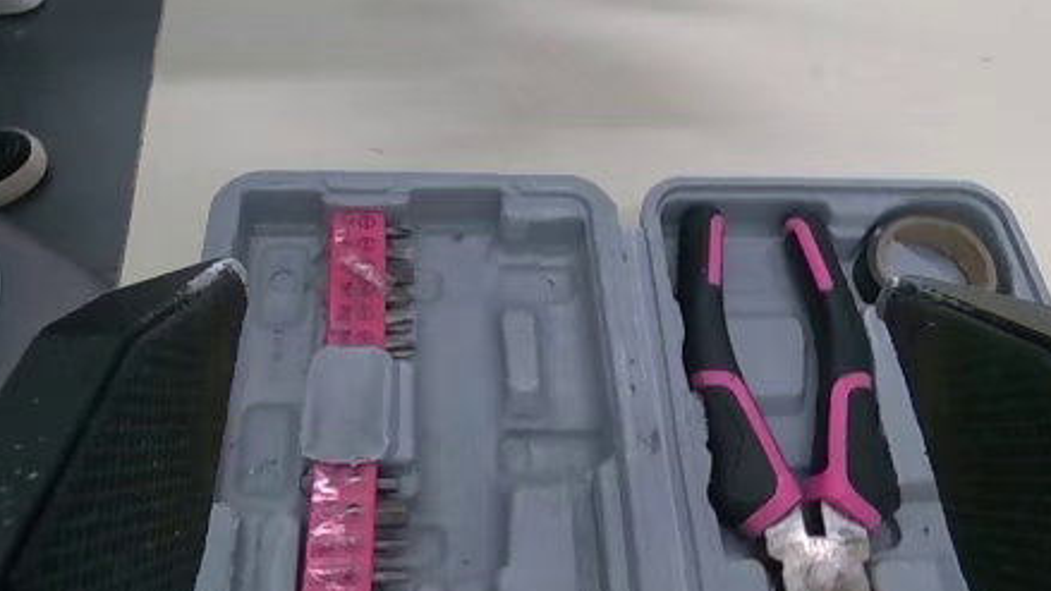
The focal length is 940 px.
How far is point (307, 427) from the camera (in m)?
0.236
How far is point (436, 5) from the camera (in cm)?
35.6
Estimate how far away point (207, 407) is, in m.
0.088
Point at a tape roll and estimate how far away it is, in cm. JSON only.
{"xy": [915, 242], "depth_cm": 29.3}
